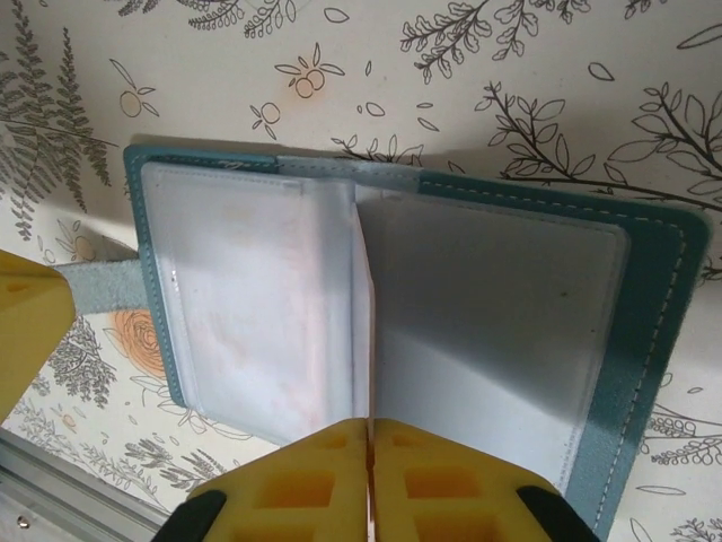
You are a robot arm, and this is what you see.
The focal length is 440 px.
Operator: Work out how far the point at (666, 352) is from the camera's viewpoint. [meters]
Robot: Approximately 0.099 meters.
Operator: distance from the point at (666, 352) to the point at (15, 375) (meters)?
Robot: Approximately 0.158 meters.
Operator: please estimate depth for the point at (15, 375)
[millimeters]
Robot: Approximately 111 millimeters.
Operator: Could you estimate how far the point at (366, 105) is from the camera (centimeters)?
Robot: Approximately 11.0 centimeters.
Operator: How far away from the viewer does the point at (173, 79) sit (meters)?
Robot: Approximately 0.129 meters.
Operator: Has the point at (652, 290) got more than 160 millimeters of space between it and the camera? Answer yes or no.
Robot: No.
